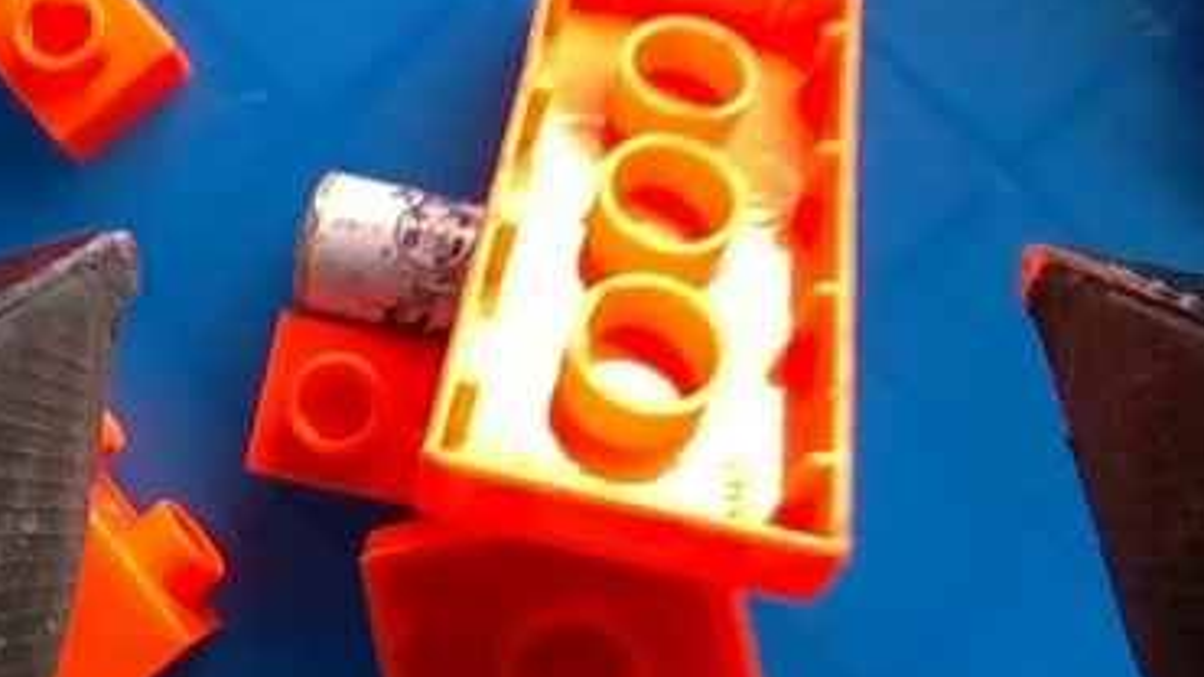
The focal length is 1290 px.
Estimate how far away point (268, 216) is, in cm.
14.0
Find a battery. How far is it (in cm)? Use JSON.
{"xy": [379, 248], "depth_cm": 12.6}
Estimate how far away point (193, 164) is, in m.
0.14
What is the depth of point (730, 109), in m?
0.12
